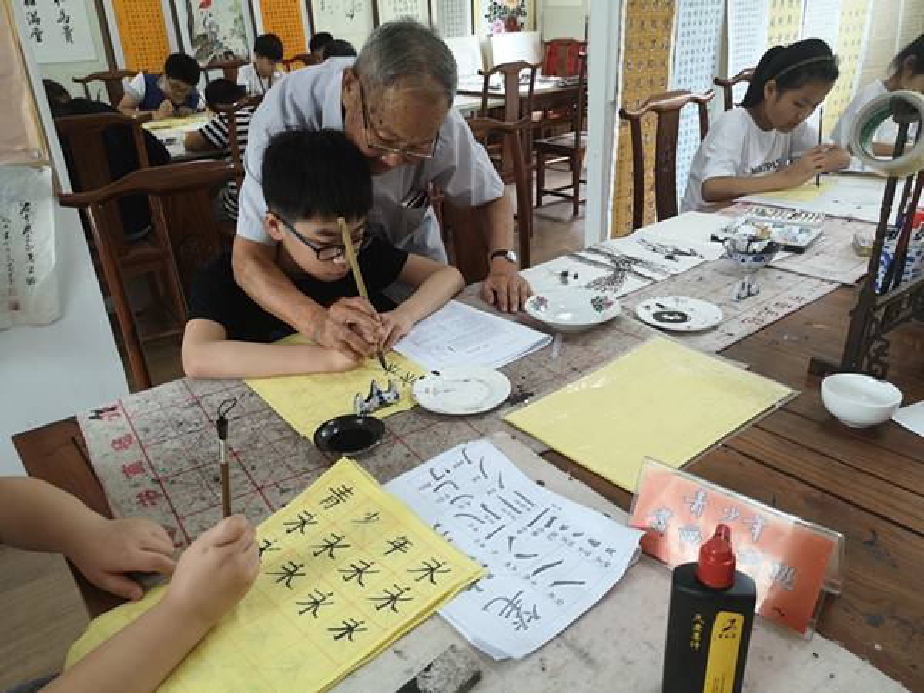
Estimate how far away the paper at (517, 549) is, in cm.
84.0
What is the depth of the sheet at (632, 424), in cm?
105.7
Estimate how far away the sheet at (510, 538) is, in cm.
84.0
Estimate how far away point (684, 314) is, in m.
1.294
